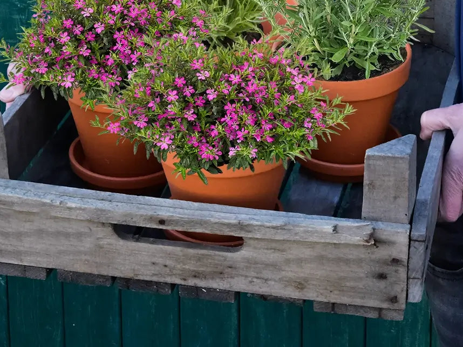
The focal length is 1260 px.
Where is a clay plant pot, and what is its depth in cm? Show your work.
Pixel: (358, 123)
Edge pixels: (325, 178), (407, 45)
Apparent size = √((407 - 325)² + (178 - 45)²) = 156 px
Actual size ≈ 16.7 cm
Depth = focal length · actual size / apparent size = 1260 · 16.7 / 156 = 134.9 cm
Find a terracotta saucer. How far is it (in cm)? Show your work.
Pixel: (210, 236)
Edge pixels: (169, 238), (284, 209)
Apparent size = √((284 - 169)² + (238 - 209)²) = 119 px
Actual size ≈ 11.9 cm
Depth = focal length · actual size / apparent size = 1260 · 11.9 / 119 = 126.0 cm
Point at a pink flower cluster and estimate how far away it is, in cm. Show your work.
Pixel: (224, 103)
Edge pixels: (110, 100), (340, 112)
Apparent size = √((340 - 110)² + (112 - 100)²) = 230 px
Actual size ≈ 22.3 cm
Depth = focal length · actual size / apparent size = 1260 · 22.3 / 230 = 122.2 cm
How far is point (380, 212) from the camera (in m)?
1.153
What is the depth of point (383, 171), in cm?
114.2
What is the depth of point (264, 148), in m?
1.210
